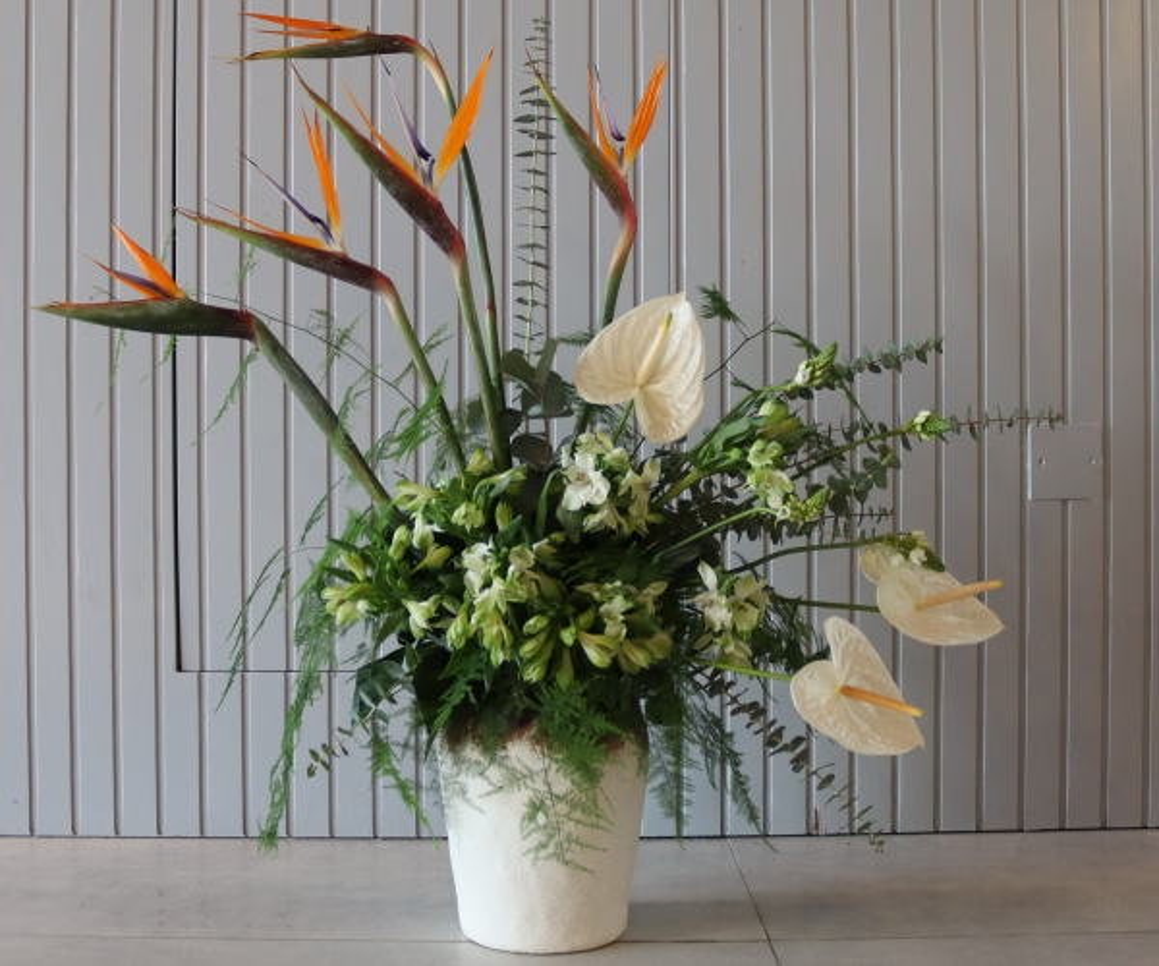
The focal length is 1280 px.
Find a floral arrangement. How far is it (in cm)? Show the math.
Position in the image: (576, 501)
Opposite edges: (252, 14), (870, 825)
Size in pixels = sqrt((870 - 252)^2 + (825 - 14)^2) = 1020 px
True size: about 87.9 cm
Distance = focal length * true size / size in pixels = 1280 * 87.9 / 1020 = 110.3 cm
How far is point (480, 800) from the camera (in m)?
1.13
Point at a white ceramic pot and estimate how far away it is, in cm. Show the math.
Position in the image: (524, 878)
Opposite edges: (443, 742), (607, 943)
Size in pixels = sqrt((607 - 443)^2 + (943 - 742)^2) = 259 px
True size: about 23.1 cm
Distance = focal length * true size / size in pixels = 1280 * 23.1 / 259 = 114.2 cm
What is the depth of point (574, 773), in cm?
109.0
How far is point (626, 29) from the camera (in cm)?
149.9
